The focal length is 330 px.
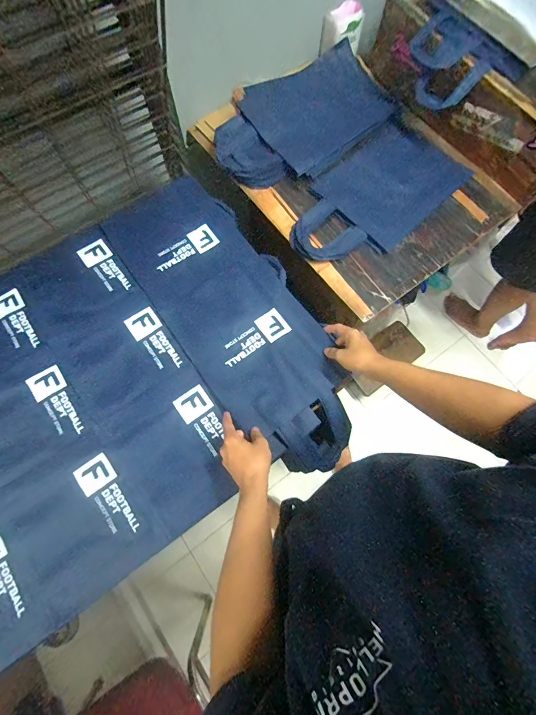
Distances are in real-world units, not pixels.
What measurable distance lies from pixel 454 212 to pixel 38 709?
208.2 centimetres

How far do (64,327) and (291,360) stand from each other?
0.477 meters

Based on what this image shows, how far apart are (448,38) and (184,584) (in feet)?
5.964

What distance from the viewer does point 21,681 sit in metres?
1.208

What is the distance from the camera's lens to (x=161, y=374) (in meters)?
0.664

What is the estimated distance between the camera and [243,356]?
26.27 inches

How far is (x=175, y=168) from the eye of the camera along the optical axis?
791 millimetres

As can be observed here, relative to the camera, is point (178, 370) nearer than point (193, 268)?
Yes

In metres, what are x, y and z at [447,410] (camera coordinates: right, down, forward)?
(0.247, 0.074, 0.460)

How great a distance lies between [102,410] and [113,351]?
12.2 cm

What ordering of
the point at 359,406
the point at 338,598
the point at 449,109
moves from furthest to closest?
the point at 359,406
the point at 449,109
the point at 338,598

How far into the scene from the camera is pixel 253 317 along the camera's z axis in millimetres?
694

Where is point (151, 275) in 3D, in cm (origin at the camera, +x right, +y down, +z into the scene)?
(-25.2, -17.8, 72.4)

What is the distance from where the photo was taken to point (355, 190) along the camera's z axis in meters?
0.830

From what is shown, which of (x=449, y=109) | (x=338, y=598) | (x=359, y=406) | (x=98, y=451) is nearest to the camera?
(x=338, y=598)

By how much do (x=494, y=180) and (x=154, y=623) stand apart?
69.69 inches

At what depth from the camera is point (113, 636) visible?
1179 mm

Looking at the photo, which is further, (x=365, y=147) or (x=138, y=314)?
(x=365, y=147)

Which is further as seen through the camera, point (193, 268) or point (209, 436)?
point (193, 268)

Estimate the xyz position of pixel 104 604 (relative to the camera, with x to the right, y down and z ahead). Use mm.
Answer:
(-594, 896, 1210)

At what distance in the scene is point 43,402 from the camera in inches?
25.23

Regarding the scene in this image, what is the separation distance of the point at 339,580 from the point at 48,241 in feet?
2.690

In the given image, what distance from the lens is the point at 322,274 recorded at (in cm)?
76.6
